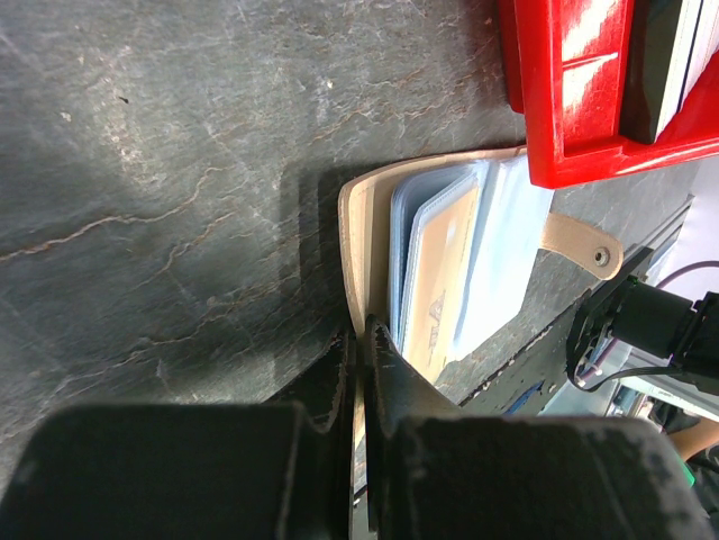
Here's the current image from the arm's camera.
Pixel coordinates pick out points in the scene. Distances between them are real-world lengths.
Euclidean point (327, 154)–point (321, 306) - 48 mm.
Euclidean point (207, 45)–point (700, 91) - 152 mm.
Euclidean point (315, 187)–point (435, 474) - 97 mm.
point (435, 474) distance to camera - 31 mm.
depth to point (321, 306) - 139 mm.
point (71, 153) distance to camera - 76 mm.
